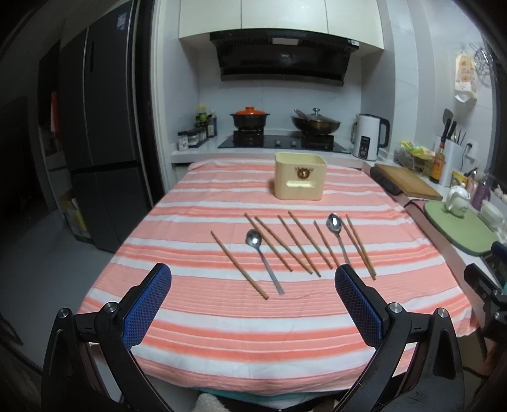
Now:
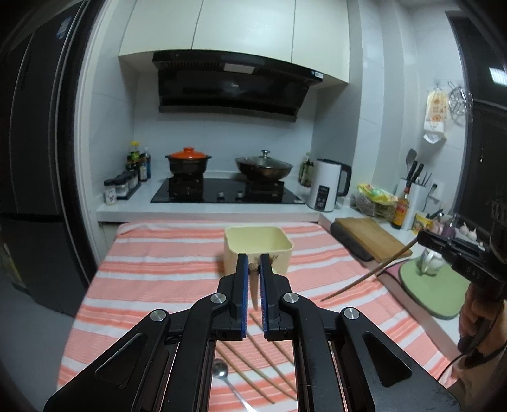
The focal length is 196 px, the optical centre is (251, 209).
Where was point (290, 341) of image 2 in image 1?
[316, 232]
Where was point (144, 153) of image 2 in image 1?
[211, 115]
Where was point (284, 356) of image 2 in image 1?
[309, 240]
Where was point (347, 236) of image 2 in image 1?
[382, 176]
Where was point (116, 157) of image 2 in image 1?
[185, 119]
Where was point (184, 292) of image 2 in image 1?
[239, 197]
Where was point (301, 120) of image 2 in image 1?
[349, 85]
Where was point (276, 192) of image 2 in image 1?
[327, 144]
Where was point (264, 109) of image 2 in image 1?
[313, 75]
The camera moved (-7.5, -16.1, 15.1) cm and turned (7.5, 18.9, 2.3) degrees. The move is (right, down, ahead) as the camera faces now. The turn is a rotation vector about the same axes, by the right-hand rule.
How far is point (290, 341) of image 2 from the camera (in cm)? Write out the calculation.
In image 1: (316, 232)
Lens distortion: too large to triangulate
Estimated depth ≈ 34.1 cm
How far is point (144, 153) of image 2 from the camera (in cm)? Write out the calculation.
In image 1: (211, 115)
Lens distortion: too large to triangulate
Estimated depth ≈ 104.3 cm
